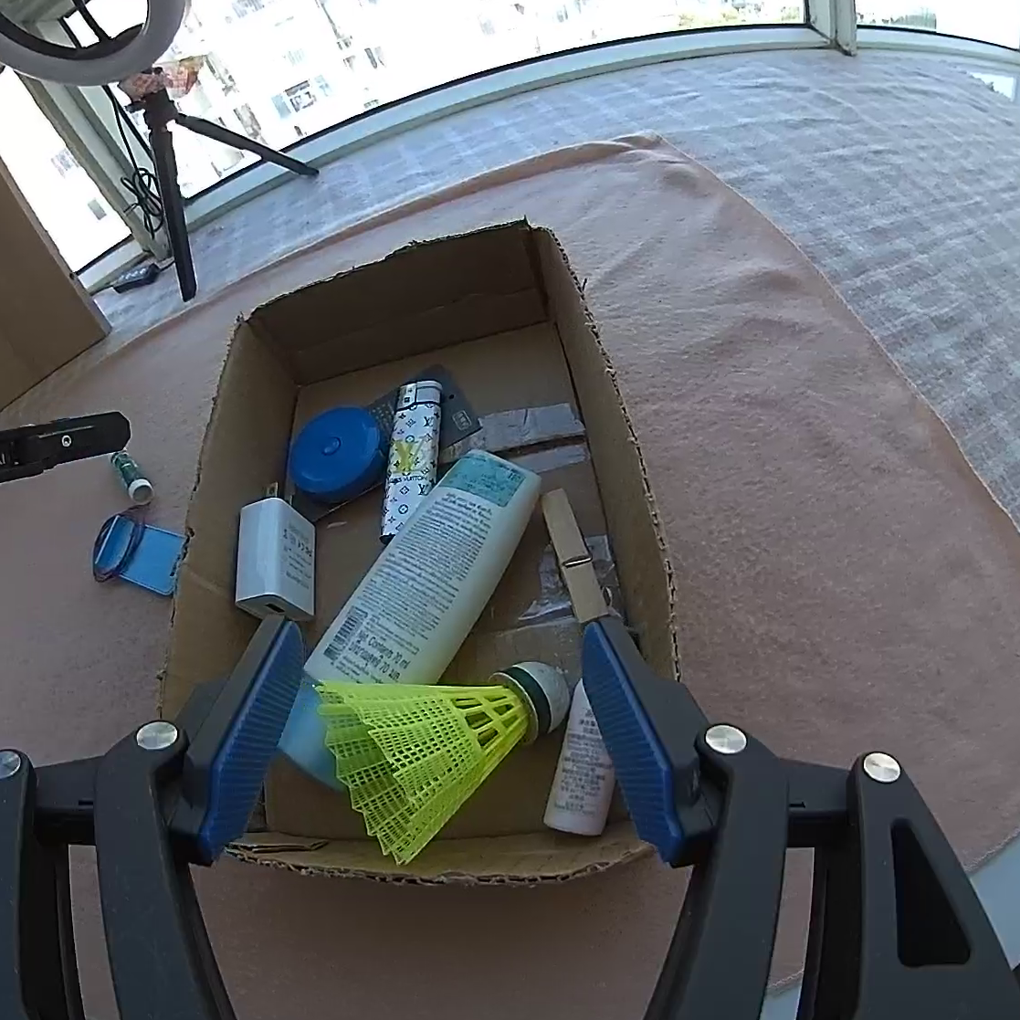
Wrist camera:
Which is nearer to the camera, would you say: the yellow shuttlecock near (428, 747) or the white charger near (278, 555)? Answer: Should be the yellow shuttlecock.
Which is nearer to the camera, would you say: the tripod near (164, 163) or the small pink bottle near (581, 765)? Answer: Should be the small pink bottle.
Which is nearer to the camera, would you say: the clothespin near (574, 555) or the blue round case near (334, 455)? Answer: Should be the clothespin.
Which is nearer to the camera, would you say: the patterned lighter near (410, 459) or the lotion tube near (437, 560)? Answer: Should be the lotion tube.
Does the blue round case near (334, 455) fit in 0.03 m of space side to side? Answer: No
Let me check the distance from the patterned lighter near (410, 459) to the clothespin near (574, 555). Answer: Best guess: 9 cm.
